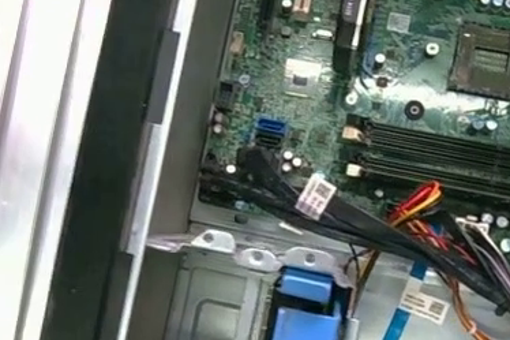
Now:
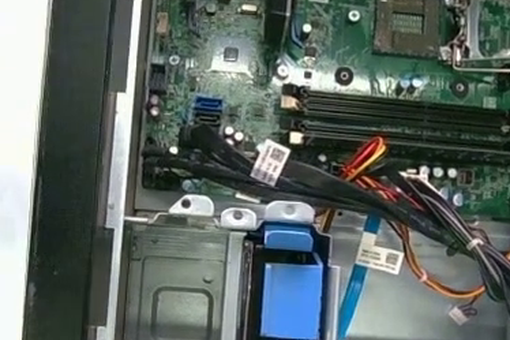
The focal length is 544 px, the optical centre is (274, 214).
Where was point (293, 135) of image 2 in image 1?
[351, 168]
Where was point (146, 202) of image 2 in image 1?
[201, 215]
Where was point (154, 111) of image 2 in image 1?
[217, 128]
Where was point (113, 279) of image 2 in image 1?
[128, 303]
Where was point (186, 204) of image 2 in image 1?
[208, 238]
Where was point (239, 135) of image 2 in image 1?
[297, 161]
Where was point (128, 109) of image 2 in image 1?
[162, 139]
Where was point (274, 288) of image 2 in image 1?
[286, 334]
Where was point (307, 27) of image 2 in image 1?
[380, 58]
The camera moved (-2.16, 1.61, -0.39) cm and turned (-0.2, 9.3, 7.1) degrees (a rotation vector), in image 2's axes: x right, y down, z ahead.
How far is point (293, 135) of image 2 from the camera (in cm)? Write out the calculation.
In image 1: (351, 168)
Lens distortion: small
With the camera's turn undone = (351, 168) rotated by (0.2, -9.3, -7.1) degrees = (256, 163)
Parallax in x = 256 - 293 = -37 px
Pixels from centre = 256 - 274 = -18 px
Depth = (focal length * move right - pixels from centre * move ahead) / parallax = (544 * (-2.16) - (-18) * (-0.39)) / (-37) = (-1175.04 - 7.02) / (-37) = -1182.06 / (-37) = 31.9 cm
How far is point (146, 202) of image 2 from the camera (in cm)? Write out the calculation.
In image 1: (201, 215)
Lens distortion: small
With the camera's turn undone = (201, 215) rotated by (0.2, -9.3, -7.1) degrees = (109, 228)
Parallax in x = 109 - 146 = -37 px
Pixels from centre = 109 - 274 = -165 px
Depth = (focal length * move right - pixels from centre * move ahead) / parallax = (544 * (-2.16) - (-165) * (-0.39)) / (-37) = (-1175.04 - 64.35) / (-37) = -1239.39 / (-37) = 33.5 cm
